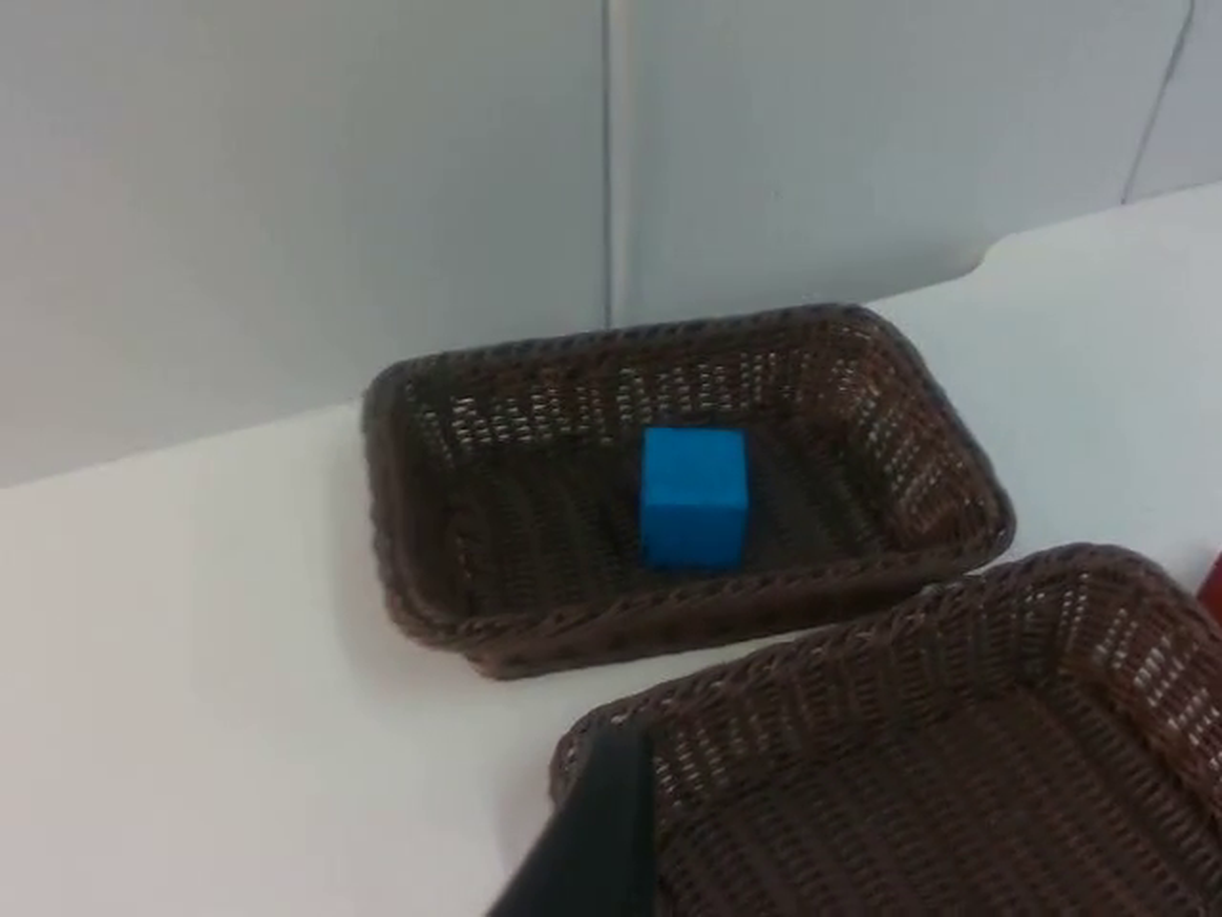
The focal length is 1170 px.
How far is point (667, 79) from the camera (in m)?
0.628
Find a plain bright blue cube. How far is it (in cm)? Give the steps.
Pixel: (694, 476)
Edge pixels: (694, 428), (694, 566)
Size in the image = 566 - 428 = 138 px
Physical size ≈ 6.8 cm
Distance = focal length · physical size / size in the image = 1170 · 6.8 / 138 = 57.7 cm
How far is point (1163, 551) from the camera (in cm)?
62.0
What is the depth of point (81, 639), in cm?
57.7
